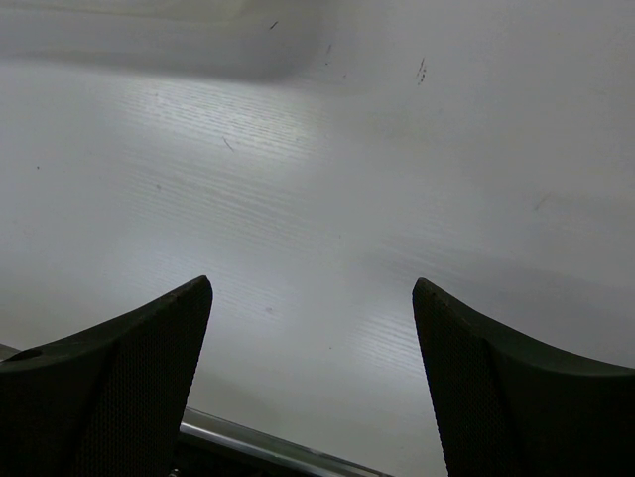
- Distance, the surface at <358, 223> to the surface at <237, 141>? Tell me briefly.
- They're about 11.8 cm apart.
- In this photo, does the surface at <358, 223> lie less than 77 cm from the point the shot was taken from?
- Yes.
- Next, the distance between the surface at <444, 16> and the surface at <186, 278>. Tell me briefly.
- 29.3 cm or so.
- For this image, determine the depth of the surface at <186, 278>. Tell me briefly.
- Approximately 34.2 cm.
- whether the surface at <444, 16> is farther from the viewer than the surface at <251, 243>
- No.
